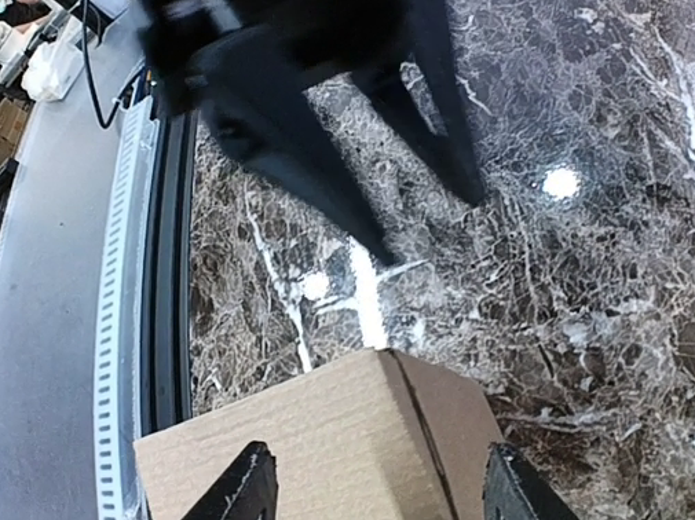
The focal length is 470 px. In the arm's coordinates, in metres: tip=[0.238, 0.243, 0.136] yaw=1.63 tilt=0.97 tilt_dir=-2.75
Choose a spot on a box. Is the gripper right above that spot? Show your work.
Box: at (380, 438)
Going straight down, the gripper lands at: (416, 461)
Offset right in the picture ≈ -0.010 m
Offset up in the picture ≈ 0.007 m
Picture right, in the arm's axes = (cos(yaw), sin(yaw)) = (cos(1.63), sin(1.63)) = (-0.059, 0.998)
Picture up, in the arm's axes = (-sin(yaw), cos(yaw)) = (-0.998, -0.059)
Move = offset right * picture right + offset up * picture up = -0.010 * (-0.059, 0.998) + 0.007 * (-0.998, -0.059) = (-0.006, -0.010) m
Goal = tip + move = (0.238, 0.243) + (-0.006, -0.010) = (0.232, 0.233) m
Length of the move = sqrt((-0.006)^2 + (-0.010)^2) = 0.012 m
Lined up (within 0.02 m)? 0.012 < 0.02, so yes
